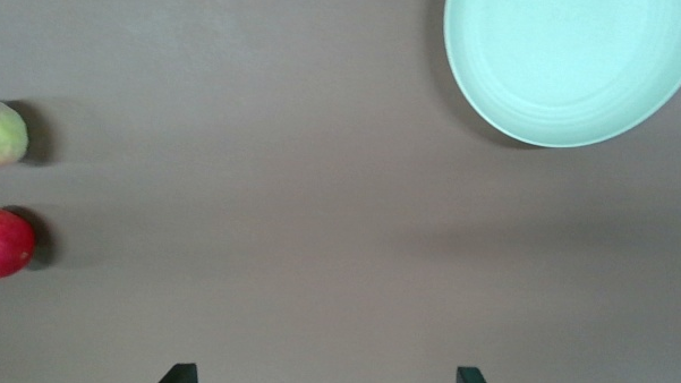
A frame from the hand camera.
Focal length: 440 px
- If the end effector should aim straight at the green plate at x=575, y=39, what in-plane move is needed (centimetres)? Format: JSON Positive means right and up.
- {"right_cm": 21.4, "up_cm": 19.6}
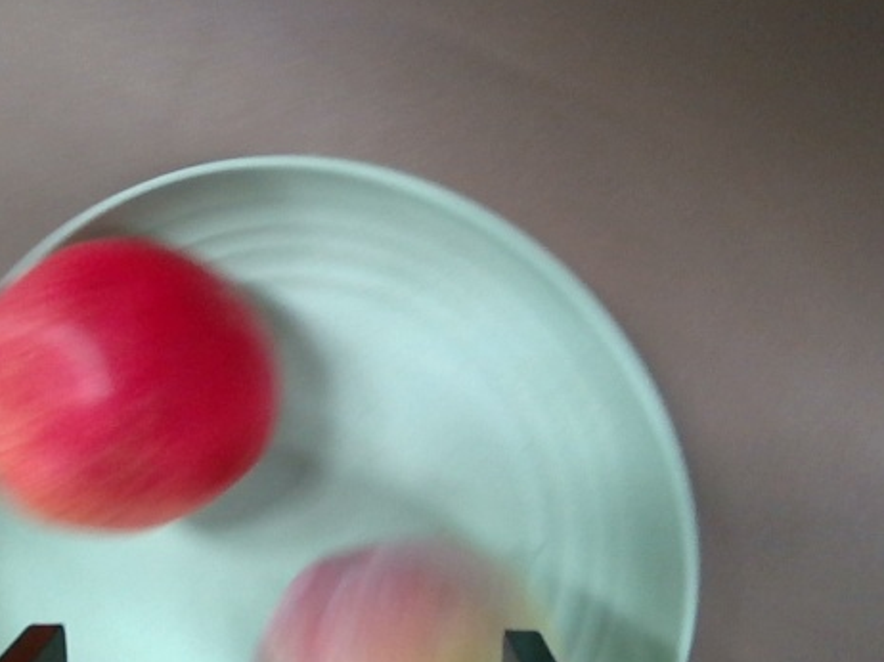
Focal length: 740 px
- If the end effector should aim straight at the green plate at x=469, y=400, what in-plane move is needed (centimetres)? Format: JSON Positive means right and up.
- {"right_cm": 5.0, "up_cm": 4.5}
